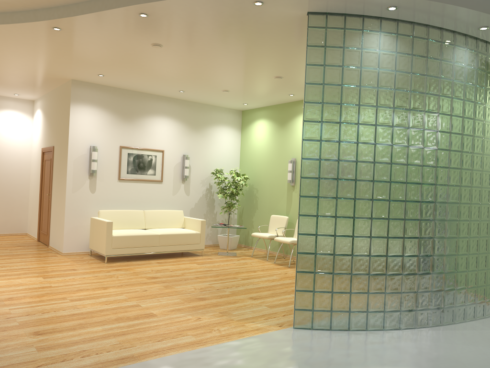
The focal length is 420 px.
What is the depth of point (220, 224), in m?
9.13
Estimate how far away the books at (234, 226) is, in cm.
904.6
